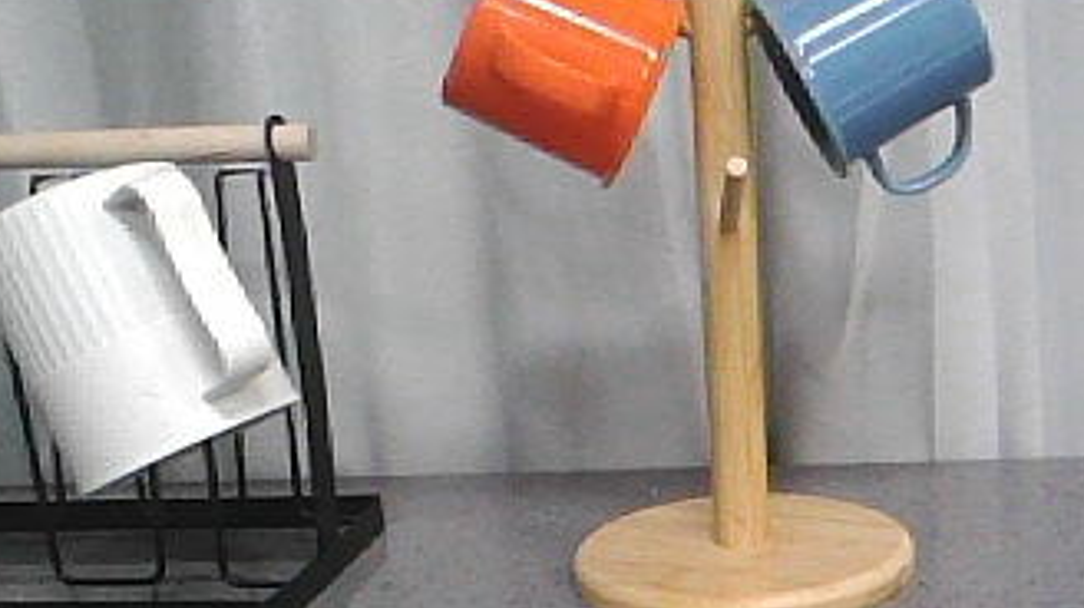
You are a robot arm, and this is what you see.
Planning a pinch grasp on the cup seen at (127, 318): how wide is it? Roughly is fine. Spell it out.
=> Three inches.
